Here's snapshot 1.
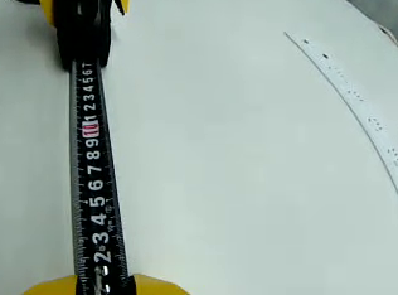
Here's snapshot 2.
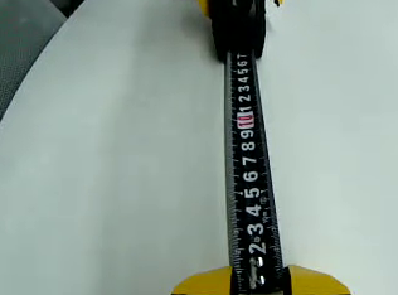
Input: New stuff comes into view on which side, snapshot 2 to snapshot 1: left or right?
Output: right
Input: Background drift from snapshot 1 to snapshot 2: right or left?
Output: right
